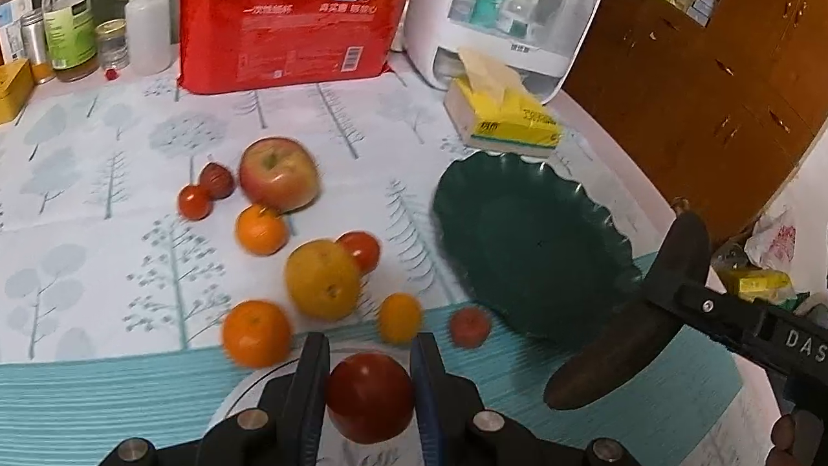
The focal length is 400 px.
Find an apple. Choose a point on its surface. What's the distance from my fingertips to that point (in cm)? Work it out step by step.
Where the fingertips would meet: at (362, 349), depth ≈ 13.1 cm
Apple: at (277, 173), depth ≈ 30.2 cm
Ahead = object depth - fingertip depth = 30.2 - 13.1 = 17.1 cm
Right of the fingertips ≈ -6.6 cm
Down from the fingertips ≈ -9.1 cm
Straight-line distance = sqrt(ahead^2 + right^2 + down^2) = sqrt(17.1^2 + (-6.6)^2 + (-9.1)^2) = 20.5 cm
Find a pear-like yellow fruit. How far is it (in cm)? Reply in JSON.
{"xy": [323, 278], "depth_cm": 25.7}
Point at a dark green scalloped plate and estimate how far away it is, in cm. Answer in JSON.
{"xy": [533, 252], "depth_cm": 36.5}
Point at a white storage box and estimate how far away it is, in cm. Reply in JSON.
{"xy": [505, 0], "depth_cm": 49.4}
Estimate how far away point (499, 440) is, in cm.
7.0
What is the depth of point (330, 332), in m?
0.282
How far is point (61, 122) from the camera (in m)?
0.366
